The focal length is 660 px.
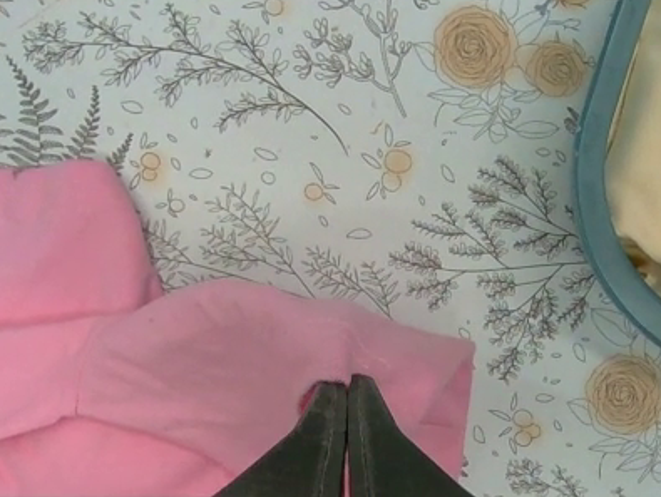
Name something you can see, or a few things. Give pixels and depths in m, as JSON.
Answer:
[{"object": "shirt", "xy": [20, 250], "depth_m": 0.316}]

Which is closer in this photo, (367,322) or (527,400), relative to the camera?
(367,322)

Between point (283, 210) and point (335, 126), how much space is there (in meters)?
0.047

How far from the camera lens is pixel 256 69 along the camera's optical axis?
0.320 m

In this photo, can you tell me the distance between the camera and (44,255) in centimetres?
31.5

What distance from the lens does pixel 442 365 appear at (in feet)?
0.883

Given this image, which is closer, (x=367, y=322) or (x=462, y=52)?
(x=367, y=322)

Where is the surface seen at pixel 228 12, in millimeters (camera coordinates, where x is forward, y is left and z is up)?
(322, 48, 111)

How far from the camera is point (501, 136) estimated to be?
0.316 m

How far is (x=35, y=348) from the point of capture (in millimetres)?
310

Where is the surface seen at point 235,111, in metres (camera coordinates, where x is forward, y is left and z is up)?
(0.319, 0.045, 0.064)

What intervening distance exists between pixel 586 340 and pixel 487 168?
0.096 meters

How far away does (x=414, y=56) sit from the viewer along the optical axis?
1.049 ft

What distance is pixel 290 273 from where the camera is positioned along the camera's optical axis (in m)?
0.314

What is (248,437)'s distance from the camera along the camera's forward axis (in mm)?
294

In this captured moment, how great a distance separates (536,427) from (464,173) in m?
0.127

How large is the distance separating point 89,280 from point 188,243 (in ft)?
0.161
